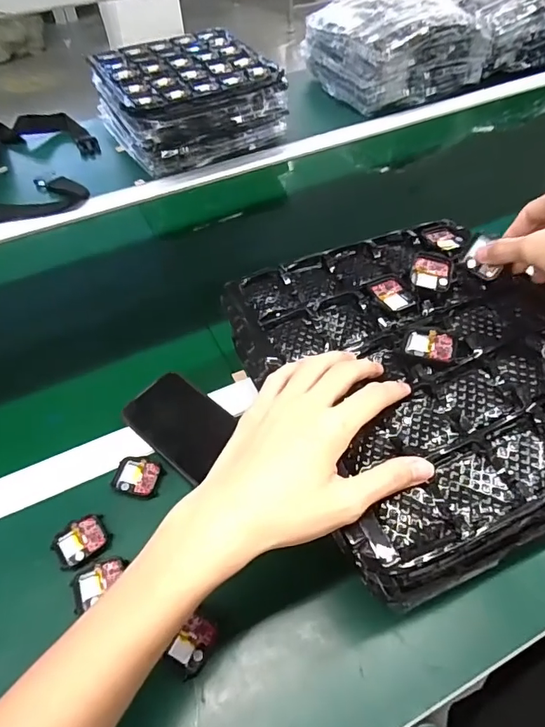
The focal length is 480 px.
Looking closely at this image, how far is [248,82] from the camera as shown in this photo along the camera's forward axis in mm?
790

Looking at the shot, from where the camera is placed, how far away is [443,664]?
0.377 m

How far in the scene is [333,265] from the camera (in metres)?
0.476

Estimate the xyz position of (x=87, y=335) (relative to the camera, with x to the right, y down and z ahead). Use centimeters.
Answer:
(-48.5, -7.3, 126.1)

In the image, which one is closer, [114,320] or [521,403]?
[521,403]

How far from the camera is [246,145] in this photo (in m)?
0.842

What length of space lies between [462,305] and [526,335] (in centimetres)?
6.0

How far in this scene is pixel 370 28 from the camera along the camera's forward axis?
2.913ft

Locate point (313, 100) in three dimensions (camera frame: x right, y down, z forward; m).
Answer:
(0.089, -0.571, 1.041)

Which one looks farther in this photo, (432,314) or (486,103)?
(486,103)

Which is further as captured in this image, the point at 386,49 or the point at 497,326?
the point at 386,49

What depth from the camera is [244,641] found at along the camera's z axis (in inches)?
15.27

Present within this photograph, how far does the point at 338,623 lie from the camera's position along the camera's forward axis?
39.3 cm

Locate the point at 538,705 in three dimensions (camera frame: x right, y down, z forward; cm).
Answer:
(29.7, 38.3, 53.7)

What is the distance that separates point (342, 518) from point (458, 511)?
83mm

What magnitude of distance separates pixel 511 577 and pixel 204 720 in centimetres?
27.4

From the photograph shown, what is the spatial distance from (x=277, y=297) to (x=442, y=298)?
0.150m

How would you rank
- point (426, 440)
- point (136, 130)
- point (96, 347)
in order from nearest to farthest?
1. point (426, 440)
2. point (136, 130)
3. point (96, 347)

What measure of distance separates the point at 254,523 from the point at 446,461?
5.97 inches

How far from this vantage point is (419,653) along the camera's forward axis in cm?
38.1

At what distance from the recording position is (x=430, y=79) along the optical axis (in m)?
0.939

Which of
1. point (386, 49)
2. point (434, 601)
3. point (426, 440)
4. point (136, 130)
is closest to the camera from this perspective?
point (426, 440)

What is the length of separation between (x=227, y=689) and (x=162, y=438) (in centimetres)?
22.5
